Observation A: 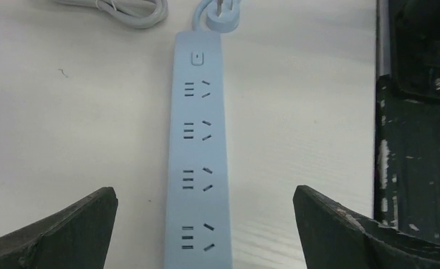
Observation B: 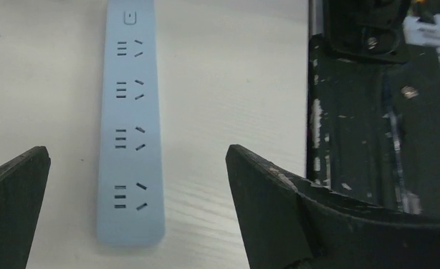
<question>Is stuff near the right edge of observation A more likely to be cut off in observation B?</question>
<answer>no</answer>
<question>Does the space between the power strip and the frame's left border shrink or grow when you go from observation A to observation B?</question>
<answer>shrink</answer>
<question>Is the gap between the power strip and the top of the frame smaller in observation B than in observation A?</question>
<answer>yes</answer>
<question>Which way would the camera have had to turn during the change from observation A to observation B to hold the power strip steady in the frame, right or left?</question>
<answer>left</answer>
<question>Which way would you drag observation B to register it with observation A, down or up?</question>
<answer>down</answer>
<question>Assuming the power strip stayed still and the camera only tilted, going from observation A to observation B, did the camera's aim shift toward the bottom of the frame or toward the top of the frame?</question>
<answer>toward the bottom of the frame</answer>
